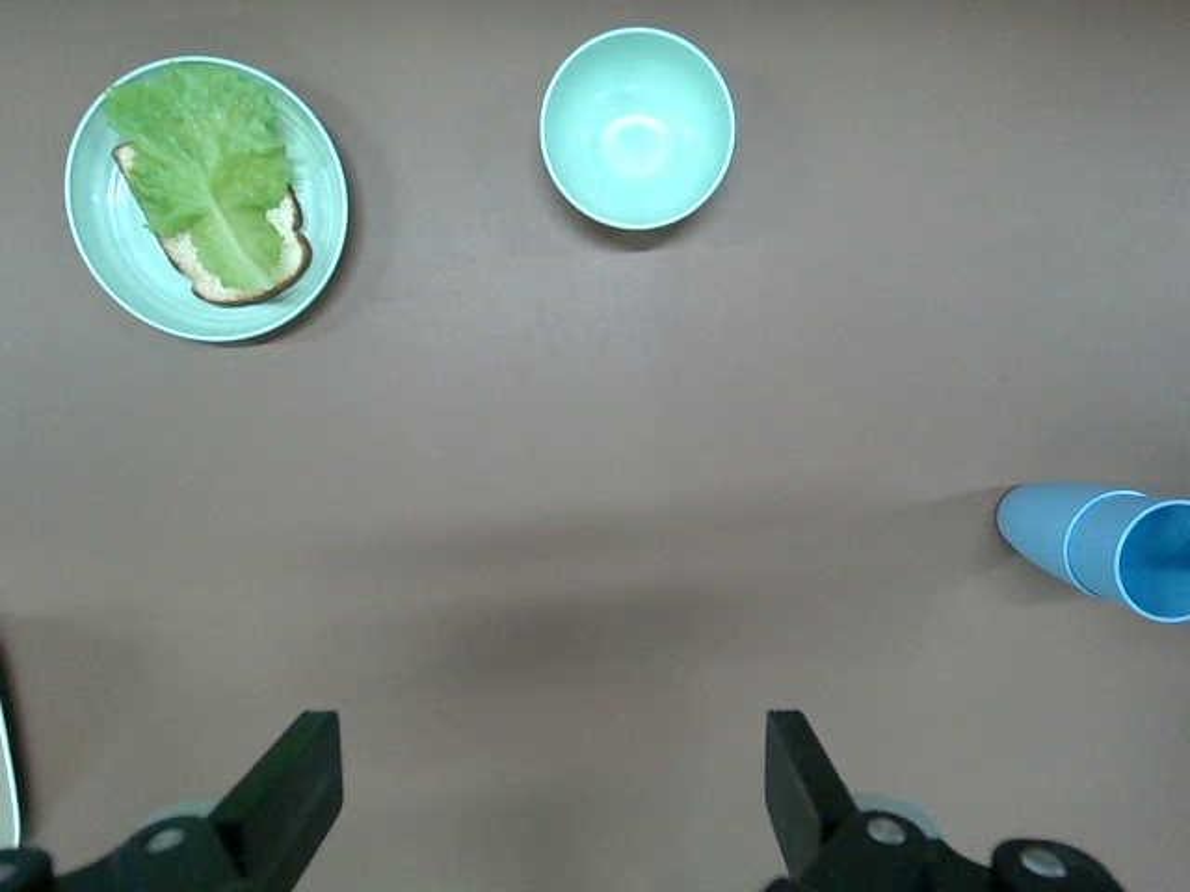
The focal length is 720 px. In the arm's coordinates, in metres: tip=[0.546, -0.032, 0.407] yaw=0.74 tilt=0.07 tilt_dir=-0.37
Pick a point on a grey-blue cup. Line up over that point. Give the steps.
Grey-blue cup: at (1118, 543)
Spot straight below the gripper: (572, 454)
Offset right in the picture ≈ 0.343 m
Offset up in the picture ≈ -0.044 m
Picture right, in the arm's axes = (cos(yaw), sin(yaw)) = (cos(0.74), sin(0.74)) = (0.738, 0.674)
Picture up, in the arm's axes = (-sin(yaw), cos(yaw)) = (-0.674, 0.738)
Move = offset right × picture right + offset up × picture up = 0.343 × (0.738, 0.674) + (-0.044) × (-0.674, 0.738) = (0.283, 0.199) m
Goal = tip + move = (0.546, -0.032) + (0.283, 0.199) = (0.829, 0.167) m
Distance to move = √(0.283² + 0.199²) = 0.346 m
Already lined up (within 0.02 m)? 0.346 ≥ 0.02, so no
